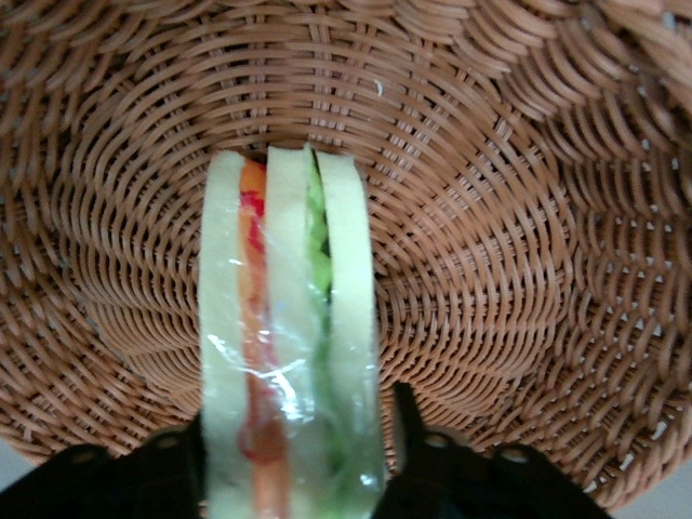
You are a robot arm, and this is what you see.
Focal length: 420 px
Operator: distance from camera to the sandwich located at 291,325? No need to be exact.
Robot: 0.12 m
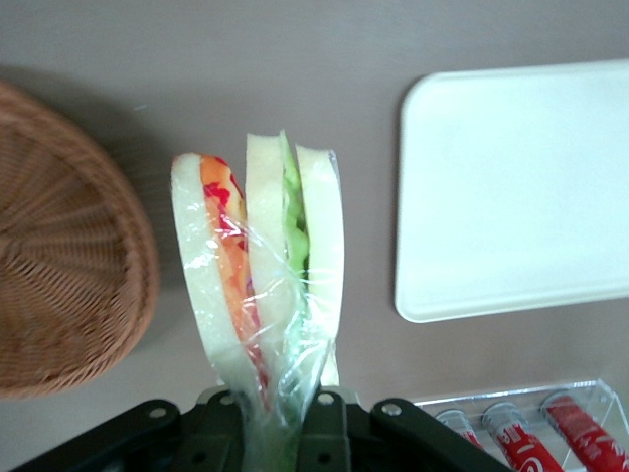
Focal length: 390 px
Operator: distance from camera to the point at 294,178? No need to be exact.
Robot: 0.12 m
